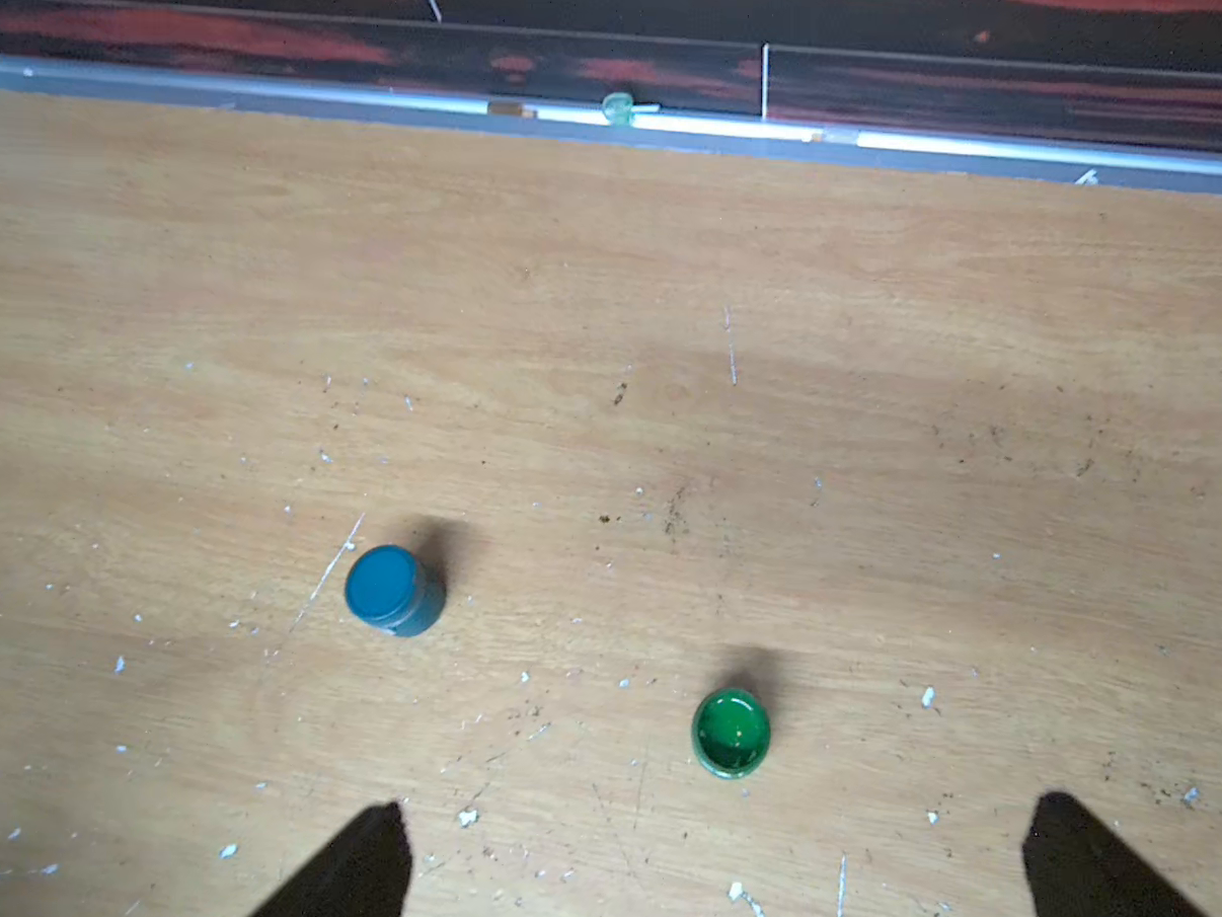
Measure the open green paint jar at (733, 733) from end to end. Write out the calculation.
True size: about 3.3 cm
Edge pixels: (692, 733), (771, 733)
Size in the image = 771 - 692 = 79 px
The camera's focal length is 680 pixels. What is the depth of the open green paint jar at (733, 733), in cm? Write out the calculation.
Depth = focal length * true size / size in the image = 680 * 3.3 / 79 = 28.4 cm
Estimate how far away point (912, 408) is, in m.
0.38
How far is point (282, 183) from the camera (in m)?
0.47
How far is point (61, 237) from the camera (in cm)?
46.0
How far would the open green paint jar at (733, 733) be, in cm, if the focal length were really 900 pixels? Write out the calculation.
Depth = focal length * true size / size in the image = 900 * 3.3 / 79 = 37.6 cm
